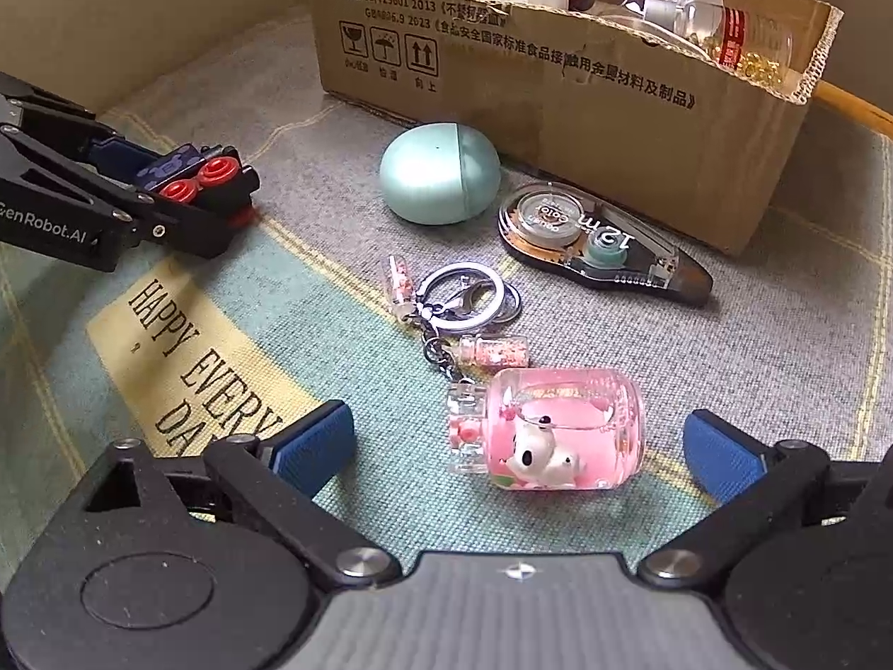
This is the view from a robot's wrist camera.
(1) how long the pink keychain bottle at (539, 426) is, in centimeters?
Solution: about 4.9 cm
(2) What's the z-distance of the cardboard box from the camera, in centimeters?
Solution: about 18.3 cm
